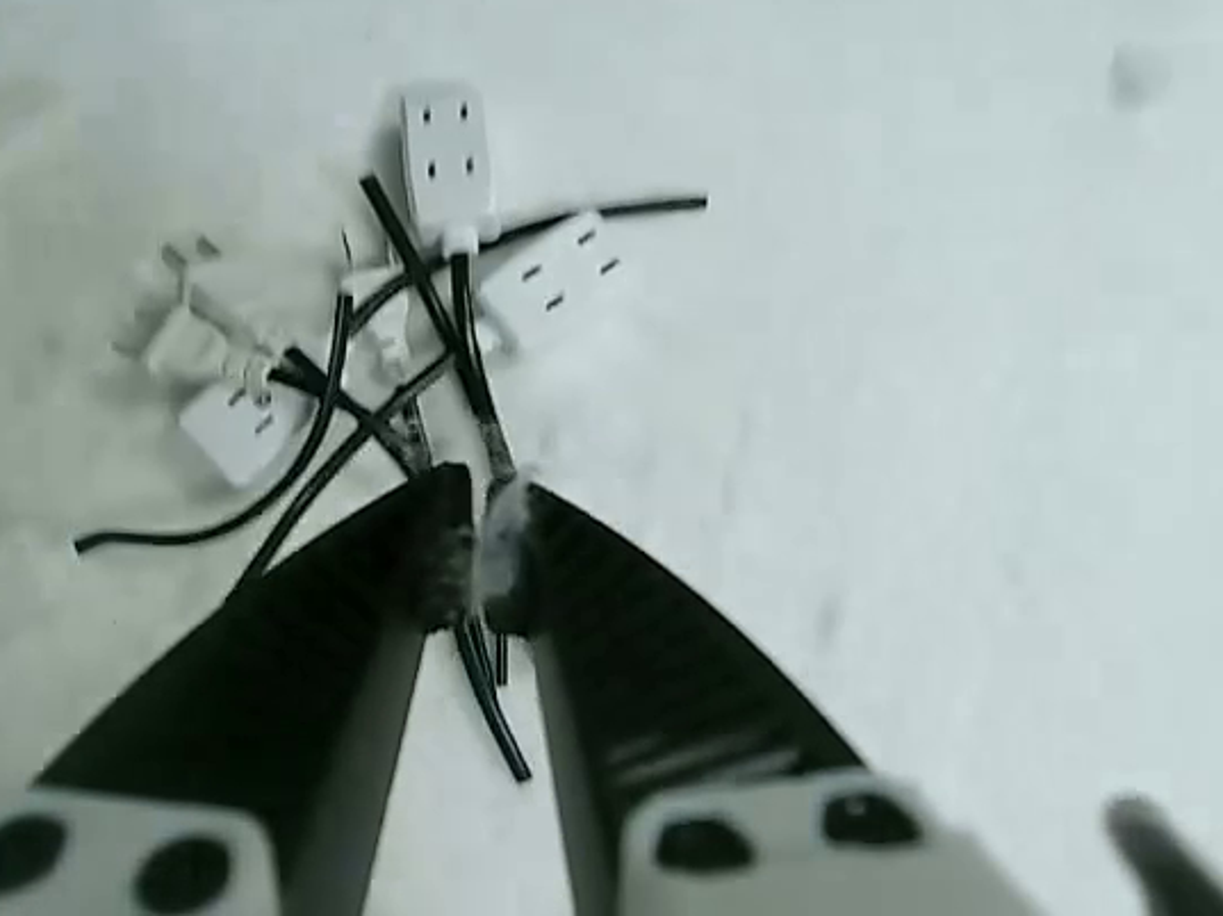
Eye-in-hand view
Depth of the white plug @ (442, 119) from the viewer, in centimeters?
Approx. 36 centimeters

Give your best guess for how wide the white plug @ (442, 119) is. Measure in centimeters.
Approx. 3 centimeters

